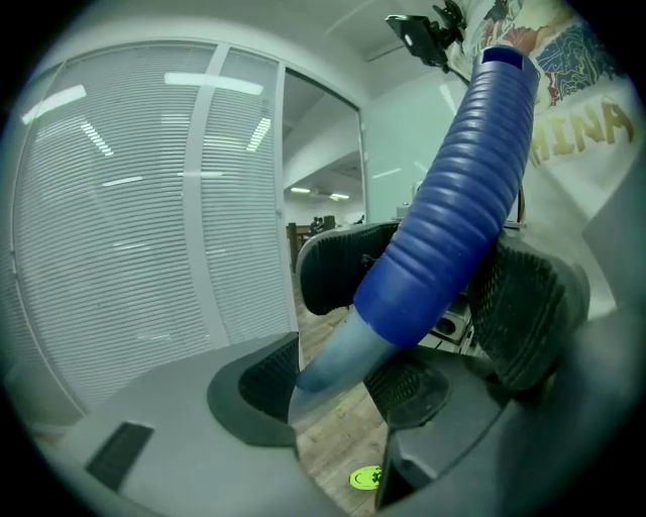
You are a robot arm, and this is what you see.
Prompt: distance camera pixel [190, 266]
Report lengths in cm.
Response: 58 cm.

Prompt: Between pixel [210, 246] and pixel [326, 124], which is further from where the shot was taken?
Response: Pixel [326, 124].

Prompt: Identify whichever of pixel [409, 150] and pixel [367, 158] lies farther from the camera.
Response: Pixel [367, 158].

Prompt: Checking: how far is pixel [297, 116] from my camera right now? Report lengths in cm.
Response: 255 cm.

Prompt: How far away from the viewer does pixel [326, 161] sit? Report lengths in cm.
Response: 242 cm.

